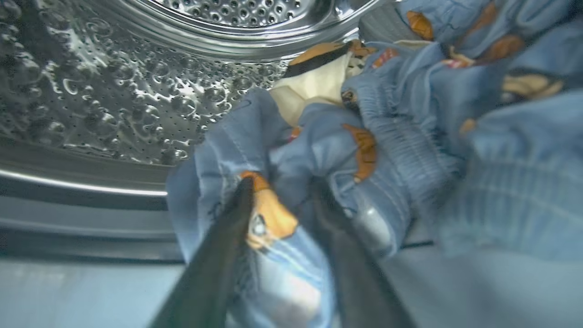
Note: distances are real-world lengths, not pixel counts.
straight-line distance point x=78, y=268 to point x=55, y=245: 0.7 in
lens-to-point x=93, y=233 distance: 4.8 in
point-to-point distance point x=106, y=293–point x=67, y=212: 2.1 in
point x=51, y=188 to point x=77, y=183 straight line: 0.5 in
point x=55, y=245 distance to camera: 4.5 in
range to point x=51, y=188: 4.9 in
